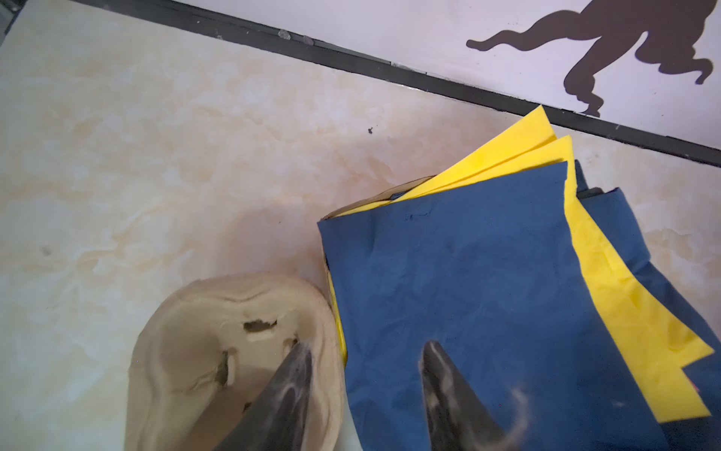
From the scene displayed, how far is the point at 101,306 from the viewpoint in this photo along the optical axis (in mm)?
184

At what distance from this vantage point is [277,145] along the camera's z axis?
22.8 centimetres

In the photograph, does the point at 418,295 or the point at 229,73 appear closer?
the point at 418,295

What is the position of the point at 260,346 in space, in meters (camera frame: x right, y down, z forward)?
(-0.071, 0.085, 0.172)

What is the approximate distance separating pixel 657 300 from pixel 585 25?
0.742ft

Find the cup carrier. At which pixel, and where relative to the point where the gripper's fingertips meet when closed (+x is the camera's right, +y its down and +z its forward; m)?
(175, 352), offset (-0.099, 0.017, 0.038)

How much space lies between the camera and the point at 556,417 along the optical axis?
0.16m

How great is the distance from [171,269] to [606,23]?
16.62 inches

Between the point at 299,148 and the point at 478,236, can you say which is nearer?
the point at 478,236

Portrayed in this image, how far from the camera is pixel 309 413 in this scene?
5.61 inches

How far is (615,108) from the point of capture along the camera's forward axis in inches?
11.80

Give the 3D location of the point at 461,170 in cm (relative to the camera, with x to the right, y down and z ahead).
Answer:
(7.0, -3.0, 18.4)

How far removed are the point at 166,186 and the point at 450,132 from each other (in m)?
0.26

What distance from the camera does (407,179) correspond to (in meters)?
0.24

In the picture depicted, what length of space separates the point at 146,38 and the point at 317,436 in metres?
0.33

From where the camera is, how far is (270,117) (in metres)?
0.23

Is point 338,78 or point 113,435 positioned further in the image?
point 338,78

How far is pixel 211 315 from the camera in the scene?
0.14 metres
